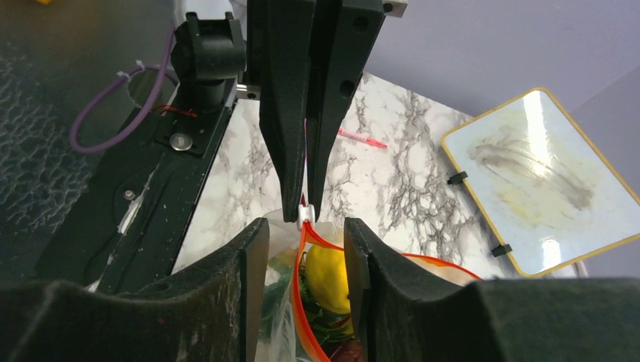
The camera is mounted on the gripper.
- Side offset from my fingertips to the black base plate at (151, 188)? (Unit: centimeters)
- Left: 20.9cm
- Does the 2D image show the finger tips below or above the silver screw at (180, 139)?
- Below
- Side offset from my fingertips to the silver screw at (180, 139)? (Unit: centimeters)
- Left: 19.0cm
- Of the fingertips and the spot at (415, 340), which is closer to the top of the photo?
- The fingertips
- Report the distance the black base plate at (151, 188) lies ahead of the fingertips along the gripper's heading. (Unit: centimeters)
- Roughly 18.1cm
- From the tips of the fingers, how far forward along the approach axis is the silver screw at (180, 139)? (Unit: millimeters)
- Roughly 260mm
